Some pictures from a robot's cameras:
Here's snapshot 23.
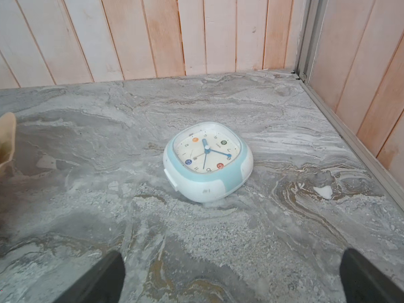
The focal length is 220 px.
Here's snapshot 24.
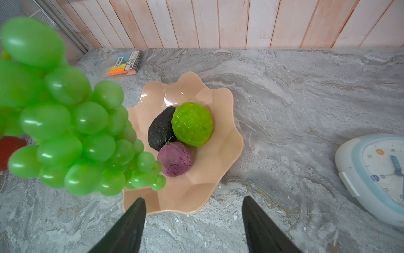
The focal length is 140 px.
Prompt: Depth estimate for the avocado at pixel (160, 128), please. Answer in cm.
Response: It's 26.9 cm away.

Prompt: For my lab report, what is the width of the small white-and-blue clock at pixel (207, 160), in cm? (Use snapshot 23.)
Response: About 9.6 cm across.

